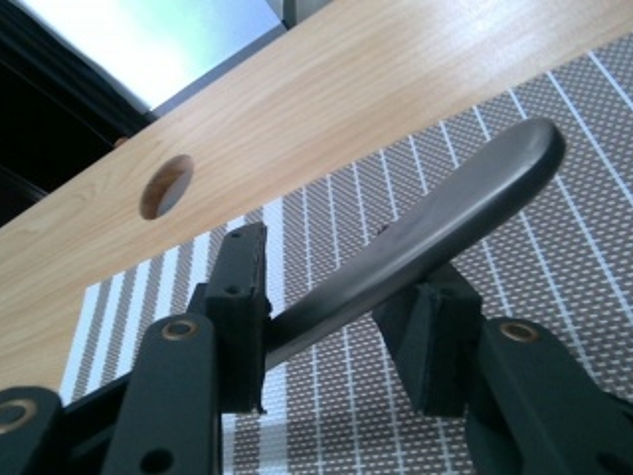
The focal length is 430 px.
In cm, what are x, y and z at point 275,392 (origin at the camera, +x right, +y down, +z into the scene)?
(-1.4, 5.5, 15.0)

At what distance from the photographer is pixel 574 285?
0.119 metres

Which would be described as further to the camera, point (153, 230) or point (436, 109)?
point (153, 230)

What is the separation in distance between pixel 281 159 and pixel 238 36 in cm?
158.2

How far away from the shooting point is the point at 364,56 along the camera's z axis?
0.219 m

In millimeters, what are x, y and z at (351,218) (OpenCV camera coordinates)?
(13, -7, 172)

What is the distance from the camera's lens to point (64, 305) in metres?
0.267

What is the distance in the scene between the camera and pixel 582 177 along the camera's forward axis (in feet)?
0.432

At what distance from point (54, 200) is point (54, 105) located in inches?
39.72

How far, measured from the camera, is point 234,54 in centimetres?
165.4

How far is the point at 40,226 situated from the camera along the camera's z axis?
0.359 metres

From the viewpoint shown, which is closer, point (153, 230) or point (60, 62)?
point (153, 230)

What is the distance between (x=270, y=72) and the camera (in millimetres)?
265

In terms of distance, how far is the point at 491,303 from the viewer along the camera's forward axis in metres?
0.128

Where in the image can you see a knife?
[461, 198]

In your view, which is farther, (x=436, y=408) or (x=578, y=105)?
(x=578, y=105)

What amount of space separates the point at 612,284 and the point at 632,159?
38mm

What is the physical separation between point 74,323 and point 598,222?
264 mm
